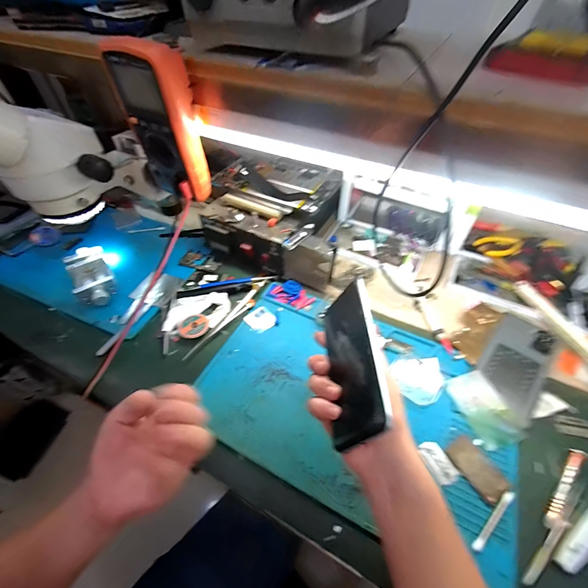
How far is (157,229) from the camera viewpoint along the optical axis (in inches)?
23.54

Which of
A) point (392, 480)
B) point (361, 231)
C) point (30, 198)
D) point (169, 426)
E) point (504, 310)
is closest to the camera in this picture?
point (169, 426)

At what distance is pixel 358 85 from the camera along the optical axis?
252 mm

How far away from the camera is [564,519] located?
0.286 meters

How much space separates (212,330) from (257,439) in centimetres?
17.2

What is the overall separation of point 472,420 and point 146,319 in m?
0.475

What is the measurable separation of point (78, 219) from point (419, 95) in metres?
0.477

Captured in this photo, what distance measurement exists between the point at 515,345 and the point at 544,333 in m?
0.050

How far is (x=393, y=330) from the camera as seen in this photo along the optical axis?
0.434 meters

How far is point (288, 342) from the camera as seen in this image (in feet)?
1.398

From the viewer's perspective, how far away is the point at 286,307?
0.469 m

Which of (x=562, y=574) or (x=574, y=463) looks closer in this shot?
(x=562, y=574)

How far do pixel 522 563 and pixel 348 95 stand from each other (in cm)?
46.0

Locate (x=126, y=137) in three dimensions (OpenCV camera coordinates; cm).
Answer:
(-28.8, -27.0, 49.9)

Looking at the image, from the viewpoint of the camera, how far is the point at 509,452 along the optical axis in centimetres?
32.8

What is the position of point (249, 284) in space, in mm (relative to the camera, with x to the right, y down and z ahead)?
(-75, -16, 492)

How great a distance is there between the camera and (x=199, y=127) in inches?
14.78

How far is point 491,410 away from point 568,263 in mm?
330

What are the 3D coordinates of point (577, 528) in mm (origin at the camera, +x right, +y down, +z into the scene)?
(279, 231, 285)

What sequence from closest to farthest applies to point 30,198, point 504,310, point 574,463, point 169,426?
point 169,426
point 574,463
point 30,198
point 504,310

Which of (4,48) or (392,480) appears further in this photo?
(4,48)

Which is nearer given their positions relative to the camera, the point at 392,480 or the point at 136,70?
the point at 392,480

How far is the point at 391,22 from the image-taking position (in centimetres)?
40.9
